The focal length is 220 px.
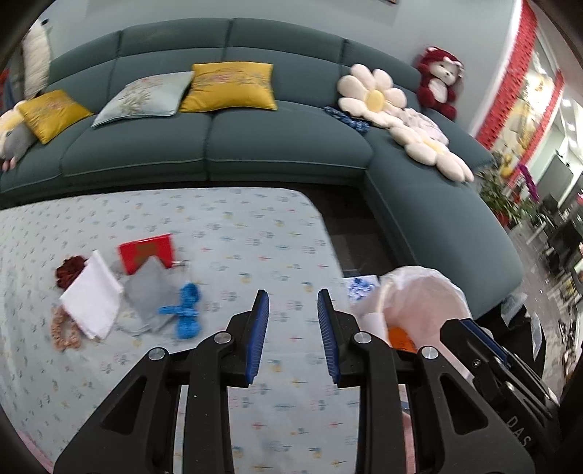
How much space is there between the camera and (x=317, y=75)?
1082 millimetres

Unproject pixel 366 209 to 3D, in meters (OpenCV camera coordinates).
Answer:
(0.424, -0.154, 1.231)

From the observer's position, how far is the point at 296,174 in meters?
0.896

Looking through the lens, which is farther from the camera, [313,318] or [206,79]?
[206,79]

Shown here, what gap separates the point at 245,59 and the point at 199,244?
1166 millimetres

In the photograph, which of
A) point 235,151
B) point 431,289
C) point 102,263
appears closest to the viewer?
point 102,263

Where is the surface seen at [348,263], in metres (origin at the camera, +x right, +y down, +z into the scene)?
(0.246, 0.116, 0.969)

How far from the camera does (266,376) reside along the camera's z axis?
24.5 centimetres

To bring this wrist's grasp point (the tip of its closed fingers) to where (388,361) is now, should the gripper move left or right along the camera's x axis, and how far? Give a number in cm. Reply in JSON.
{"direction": "right", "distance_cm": 3.3}

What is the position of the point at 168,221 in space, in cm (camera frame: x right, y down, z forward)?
(-22.8, -2.8, 36.9)

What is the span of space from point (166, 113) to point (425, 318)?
1.109 m

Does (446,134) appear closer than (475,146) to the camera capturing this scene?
No

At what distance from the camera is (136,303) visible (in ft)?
0.851

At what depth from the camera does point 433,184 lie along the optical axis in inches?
29.85

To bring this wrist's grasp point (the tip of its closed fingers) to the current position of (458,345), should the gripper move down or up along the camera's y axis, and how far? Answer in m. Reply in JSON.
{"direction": "down", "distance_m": 0.031}

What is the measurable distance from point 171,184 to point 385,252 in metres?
1.044

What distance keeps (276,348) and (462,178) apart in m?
1.020

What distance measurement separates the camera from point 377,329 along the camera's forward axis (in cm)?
28.2

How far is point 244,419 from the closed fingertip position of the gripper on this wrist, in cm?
20.7

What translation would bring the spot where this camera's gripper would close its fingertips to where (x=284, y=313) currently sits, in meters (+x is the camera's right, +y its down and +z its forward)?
(-0.012, 0.075, 0.178)

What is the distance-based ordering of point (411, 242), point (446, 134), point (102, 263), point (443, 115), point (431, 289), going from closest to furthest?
point (102, 263) < point (431, 289) < point (411, 242) < point (446, 134) < point (443, 115)

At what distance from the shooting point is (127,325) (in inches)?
9.28

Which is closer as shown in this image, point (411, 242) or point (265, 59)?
point (411, 242)

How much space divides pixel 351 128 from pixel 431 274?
83.8 centimetres

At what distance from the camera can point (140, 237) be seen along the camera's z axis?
33.3cm

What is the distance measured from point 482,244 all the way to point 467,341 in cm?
78.2

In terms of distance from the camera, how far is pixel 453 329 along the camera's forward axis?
107 mm
